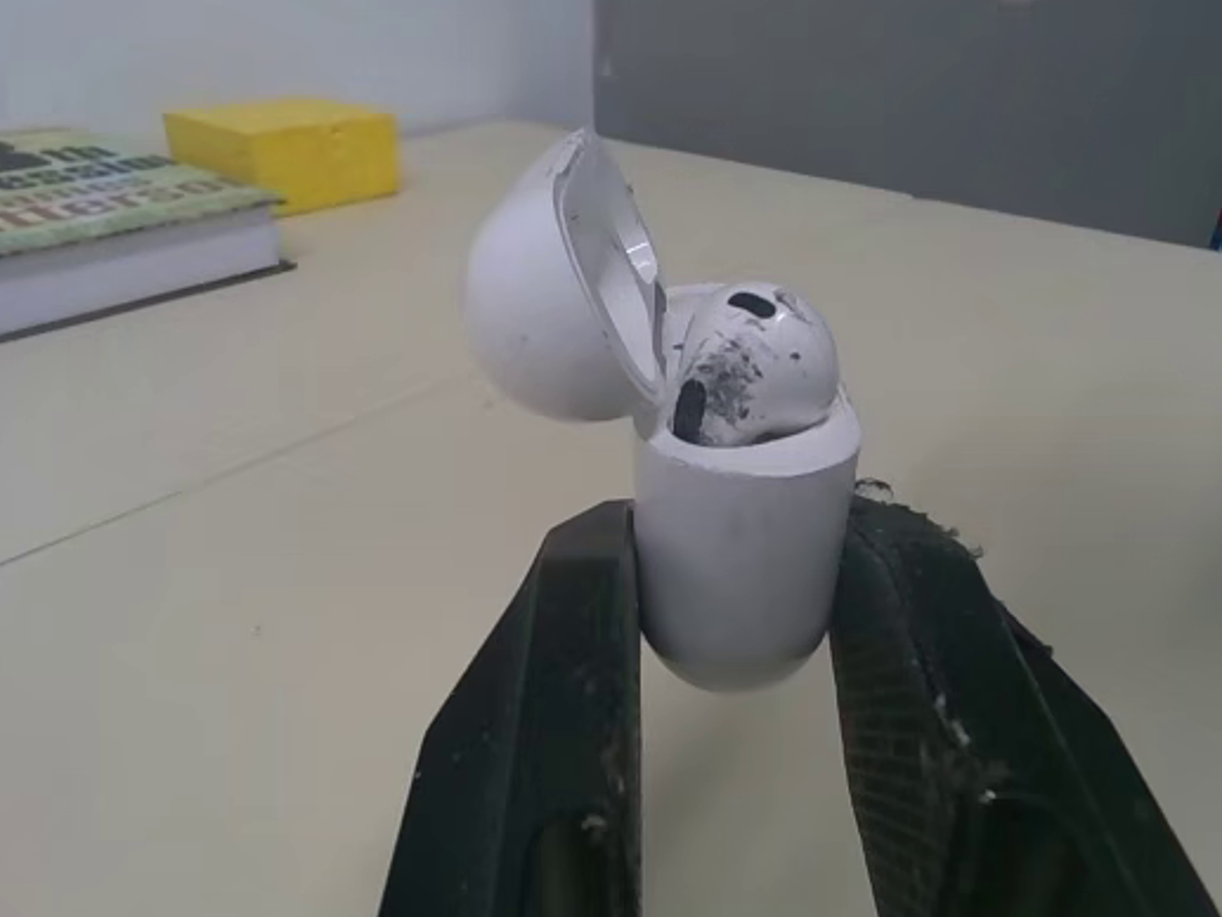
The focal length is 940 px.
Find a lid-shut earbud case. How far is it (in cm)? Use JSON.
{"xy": [575, 329], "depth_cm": 7.2}
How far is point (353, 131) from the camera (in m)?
0.573
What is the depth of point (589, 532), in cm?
8.3
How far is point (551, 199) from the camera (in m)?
0.073
